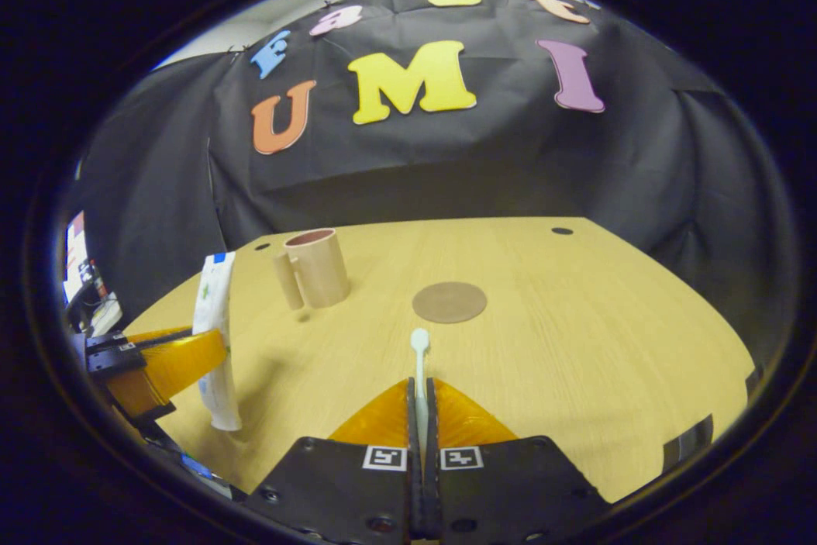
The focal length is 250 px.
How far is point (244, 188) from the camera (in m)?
0.761
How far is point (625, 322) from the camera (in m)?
0.221
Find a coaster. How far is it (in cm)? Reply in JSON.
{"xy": [449, 301], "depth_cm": 31.8}
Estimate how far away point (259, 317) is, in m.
0.313
